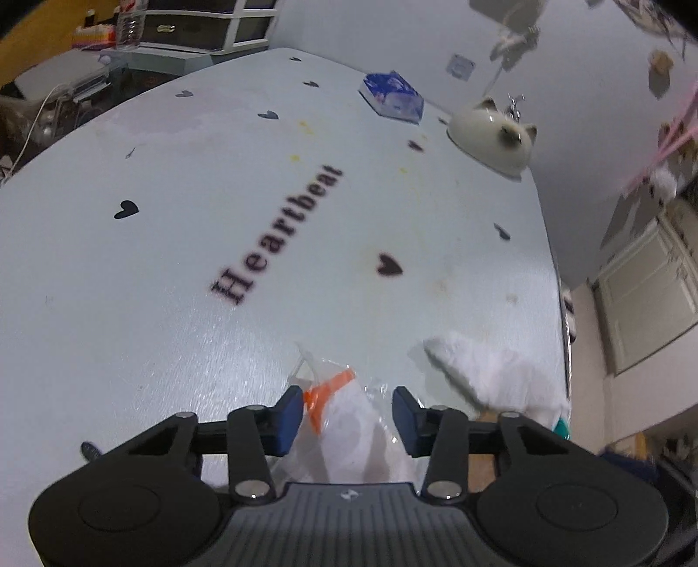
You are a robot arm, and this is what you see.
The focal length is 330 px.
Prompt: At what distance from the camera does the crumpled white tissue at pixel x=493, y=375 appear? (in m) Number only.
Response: 0.246

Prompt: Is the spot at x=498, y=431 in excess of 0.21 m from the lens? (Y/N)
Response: N

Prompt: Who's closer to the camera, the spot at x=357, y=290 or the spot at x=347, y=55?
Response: spot at x=357, y=290

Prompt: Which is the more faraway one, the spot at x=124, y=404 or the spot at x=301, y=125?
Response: spot at x=301, y=125

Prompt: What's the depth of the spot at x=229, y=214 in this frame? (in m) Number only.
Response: 0.268

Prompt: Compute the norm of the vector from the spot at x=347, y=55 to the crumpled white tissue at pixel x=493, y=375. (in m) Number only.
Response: 0.784

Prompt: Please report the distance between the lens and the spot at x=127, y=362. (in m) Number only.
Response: 0.178

